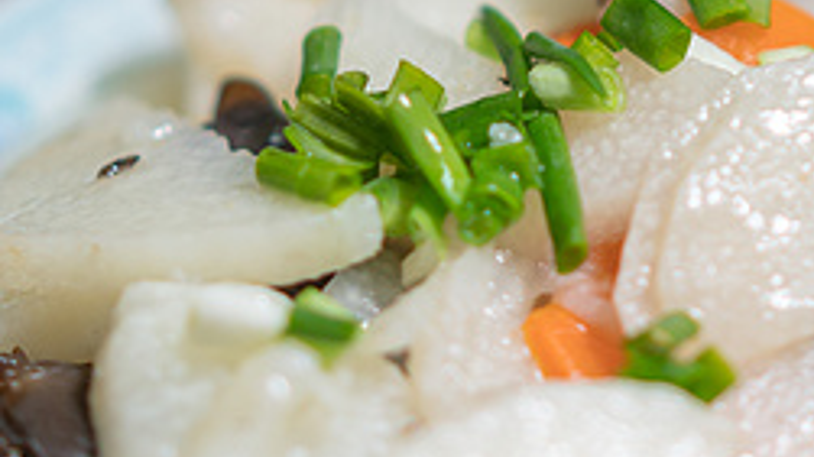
(1) What's the distance to the green scallion garnish seen at (559, 189) from the camera position?
[A] 304 millimeters
[B] 177 millimeters
Solution: A
(2) From the camera, how far is the pale round slice seen at (812, 189)?
[A] 912 millimeters
[B] 1578 millimeters
[C] 527 millimeters
[D] 304 millimeters
Solution: D
(3) What's the distance from my viewpoint to the orange carrot piece seen at (776, 34)?
[A] 331 millimeters
[B] 180 millimeters
Solution: A
(4) Distance of the spot at (66, 82) from the lens?
[A] 200 millimeters
[B] 367 millimeters
[C] 673 millimeters
[D] 109 millimeters
Solution: B
(5) Please report the distance between the lens and the spot at (783, 422).
[A] 92 millimeters
[B] 300 millimeters
[C] 51 millimeters
[D] 166 millimeters
Solution: B
(6) what depth is the spot at (488, 234) at
[A] 303 millimeters
[B] 636 millimeters
[C] 1333 millimeters
Solution: A
